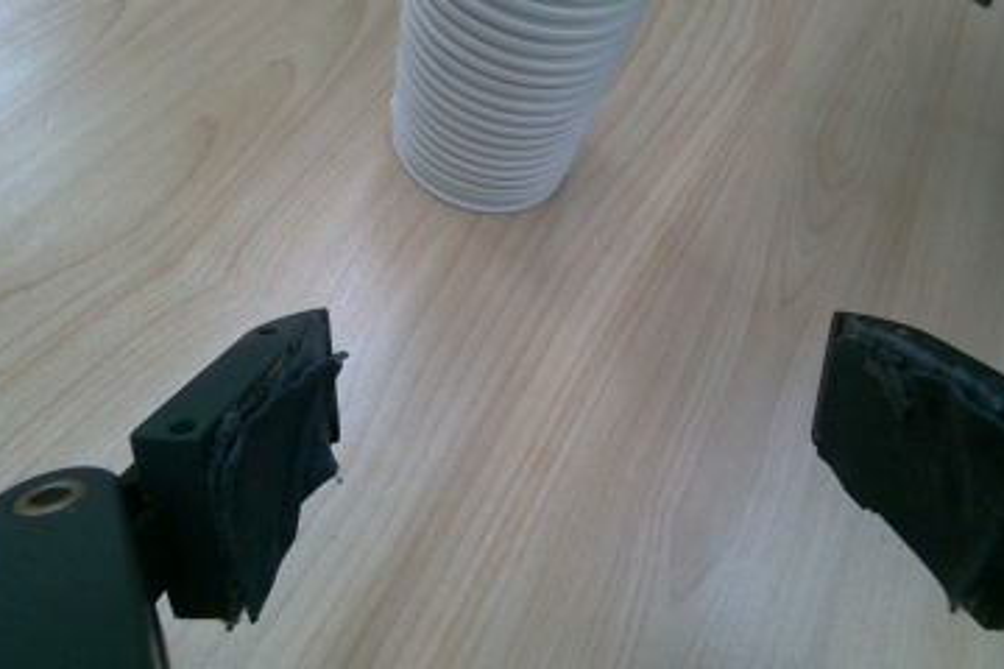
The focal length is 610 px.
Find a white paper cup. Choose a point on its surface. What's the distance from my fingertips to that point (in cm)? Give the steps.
Where the fingertips would meet: at (567, 375), depth ~ 11.4 cm
White paper cup: at (506, 62), depth ~ 17.0 cm
Forward = object depth - fingertip depth = 17.0 - 11.4 = 5.6 cm
Right of the fingertips ~ -1.2 cm
Down from the fingertips ~ -8.4 cm
Straight-line distance = sqrt(forward**2 + right**2 + down**2) = sqrt(5.6**2 + (-1.2)**2 + (-8.4)**2) = 10.2 cm
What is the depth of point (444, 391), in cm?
19.9
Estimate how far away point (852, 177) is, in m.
0.29
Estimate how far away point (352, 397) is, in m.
0.19
